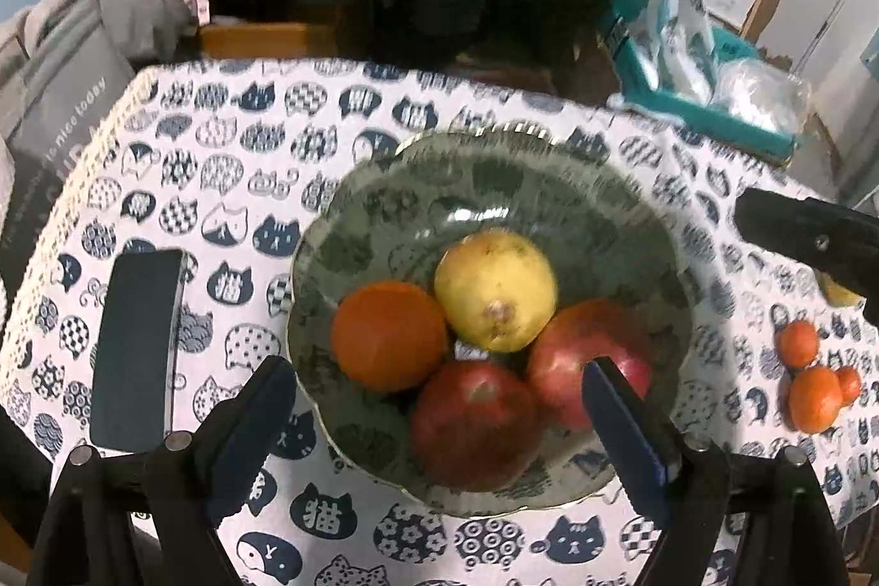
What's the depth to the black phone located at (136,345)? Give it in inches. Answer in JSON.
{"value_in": 8.4}
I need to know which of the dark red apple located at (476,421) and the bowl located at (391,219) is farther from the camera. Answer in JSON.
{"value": "bowl"}
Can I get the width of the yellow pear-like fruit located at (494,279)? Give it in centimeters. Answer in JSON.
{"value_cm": 6.5}
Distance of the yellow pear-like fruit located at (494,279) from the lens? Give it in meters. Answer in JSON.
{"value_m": 0.199}
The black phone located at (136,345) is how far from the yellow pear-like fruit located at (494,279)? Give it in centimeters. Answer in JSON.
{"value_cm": 25.1}
